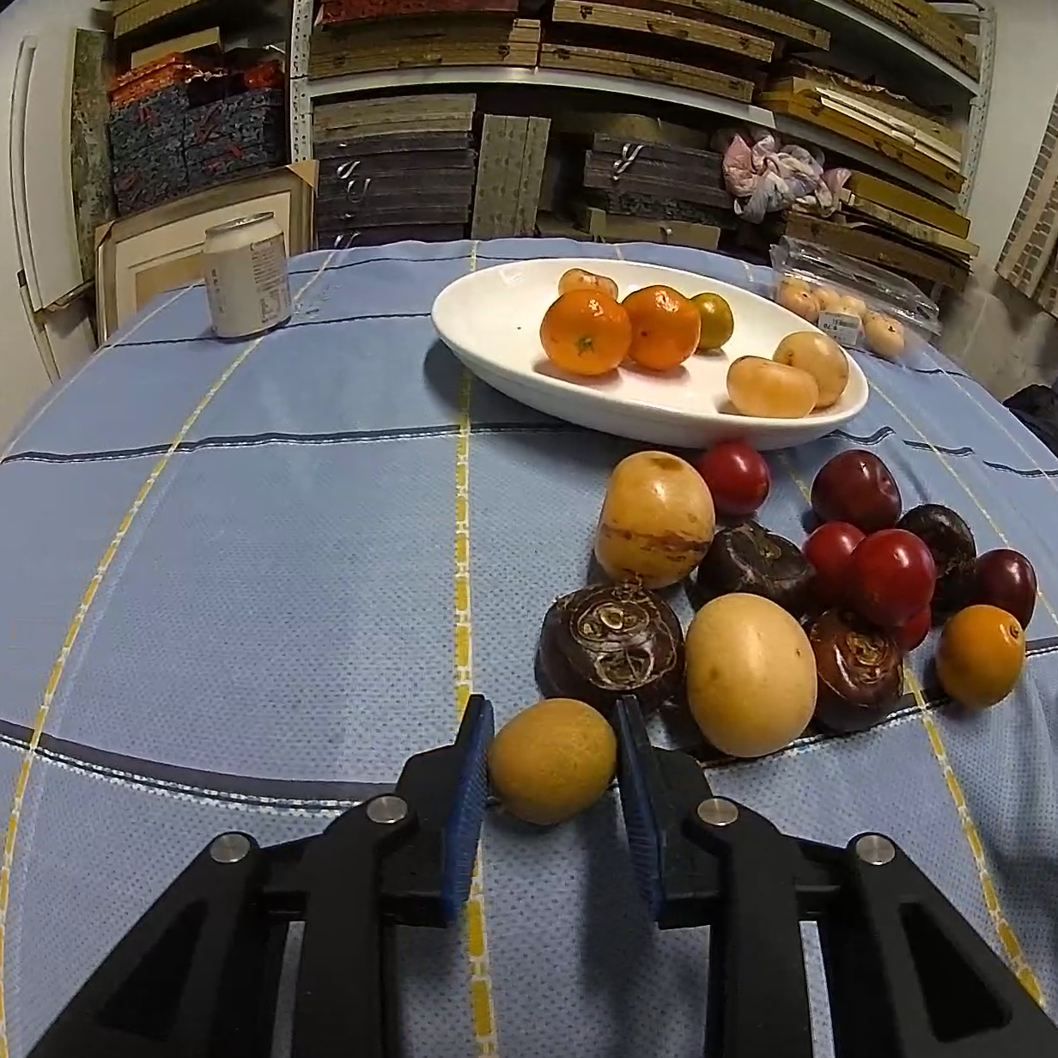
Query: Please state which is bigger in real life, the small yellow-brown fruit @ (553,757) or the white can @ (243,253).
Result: white can
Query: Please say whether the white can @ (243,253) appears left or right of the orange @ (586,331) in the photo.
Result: left
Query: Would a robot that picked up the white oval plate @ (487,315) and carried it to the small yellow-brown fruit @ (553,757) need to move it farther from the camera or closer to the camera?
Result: closer
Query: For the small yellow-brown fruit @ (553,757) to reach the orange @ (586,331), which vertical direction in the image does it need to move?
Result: up
